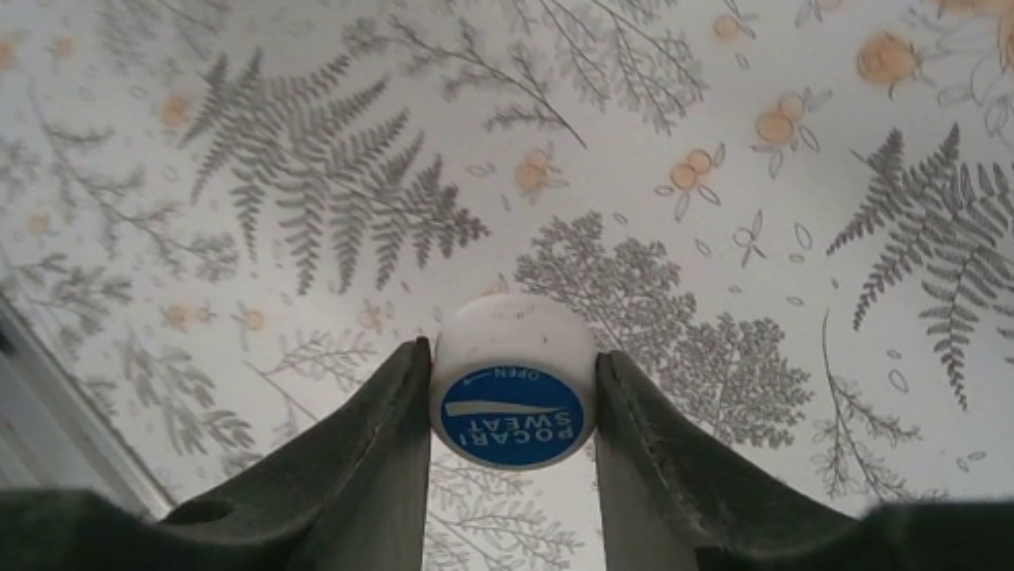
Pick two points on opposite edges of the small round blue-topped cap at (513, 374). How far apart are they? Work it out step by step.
Actual size: about 3.0 cm
Edge pixels: (511, 469), (516, 296)
Size in the image = sqrt((516 - 511)^2 + (469 - 296)^2) = 173 px
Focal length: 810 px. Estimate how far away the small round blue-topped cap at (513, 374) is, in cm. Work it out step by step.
Depth = focal length * actual size / size in the image = 810 * 3.0 / 173 = 14.0 cm
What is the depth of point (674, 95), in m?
0.31
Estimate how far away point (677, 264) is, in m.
0.30
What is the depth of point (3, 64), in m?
0.41
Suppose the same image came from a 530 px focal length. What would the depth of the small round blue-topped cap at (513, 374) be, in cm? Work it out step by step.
Depth = focal length * actual size / size in the image = 530 * 3.0 / 173 = 9.2 cm
